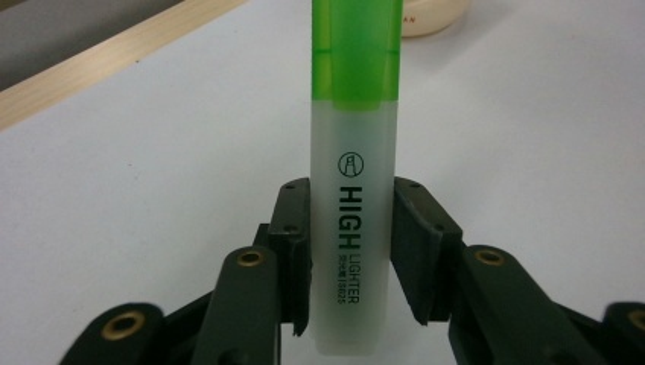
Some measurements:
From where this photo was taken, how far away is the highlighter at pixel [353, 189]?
Around 9.1 centimetres
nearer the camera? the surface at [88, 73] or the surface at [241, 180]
The surface at [241, 180]
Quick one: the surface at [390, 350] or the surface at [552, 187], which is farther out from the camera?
The surface at [552, 187]
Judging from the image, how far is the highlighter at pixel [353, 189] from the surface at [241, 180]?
Around 12.9 centimetres
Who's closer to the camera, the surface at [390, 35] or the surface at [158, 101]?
The surface at [390, 35]
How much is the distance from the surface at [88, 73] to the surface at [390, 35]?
Around 33.8 centimetres
